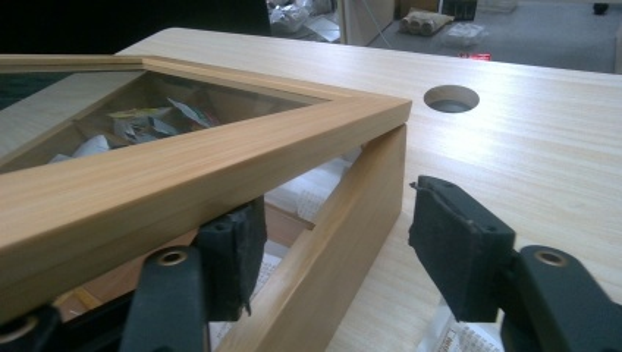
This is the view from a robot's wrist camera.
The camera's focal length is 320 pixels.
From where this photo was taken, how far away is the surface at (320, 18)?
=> It's 202.0 centimeters away.
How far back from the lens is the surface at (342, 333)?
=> I'd estimate 17.2 centimeters.
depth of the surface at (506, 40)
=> Roughly 157.6 centimeters.
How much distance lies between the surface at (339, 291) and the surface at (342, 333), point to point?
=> 3.2 centimeters or so.
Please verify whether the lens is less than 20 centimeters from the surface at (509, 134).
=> no
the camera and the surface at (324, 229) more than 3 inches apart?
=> yes
